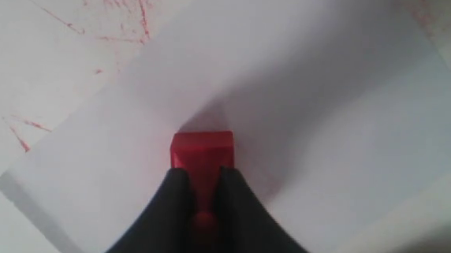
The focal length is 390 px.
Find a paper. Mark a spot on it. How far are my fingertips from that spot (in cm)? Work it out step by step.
Where the fingertips would meet: pixel (203, 196), depth ~ 12.0 cm
Paper: pixel (297, 55), depth ~ 13.7 cm
Forward = object depth - fingertip depth = 13.7 - 12.0 = 1.7 cm
Right of the fingertips ~ 3.3 cm
Down from the fingertips ~ -4.5 cm
Straight-line distance = sqrt(forward**2 + right**2 + down**2) = sqrt(1.7**2 + 3.3**2 + (-4.5)**2) = 5.8 cm
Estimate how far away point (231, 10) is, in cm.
13.4
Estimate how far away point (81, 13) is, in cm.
13.5
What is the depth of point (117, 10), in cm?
13.4
